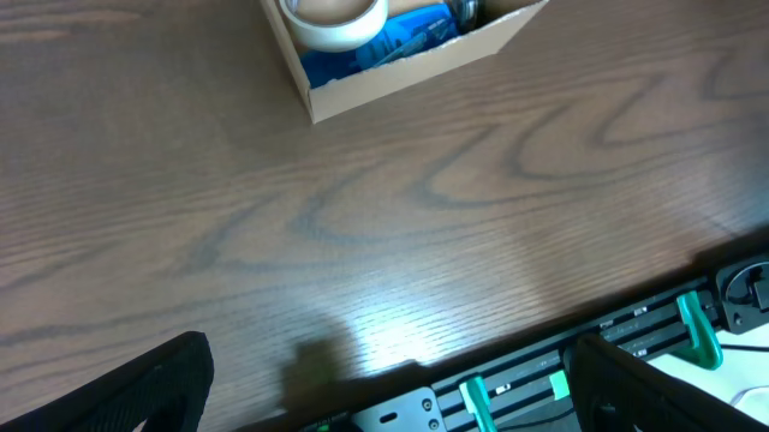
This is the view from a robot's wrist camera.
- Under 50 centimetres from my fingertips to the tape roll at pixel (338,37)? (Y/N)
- Y
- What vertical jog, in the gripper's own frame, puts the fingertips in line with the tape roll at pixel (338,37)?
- 6.5 centimetres up
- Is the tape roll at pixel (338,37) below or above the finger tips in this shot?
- above
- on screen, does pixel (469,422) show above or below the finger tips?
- below
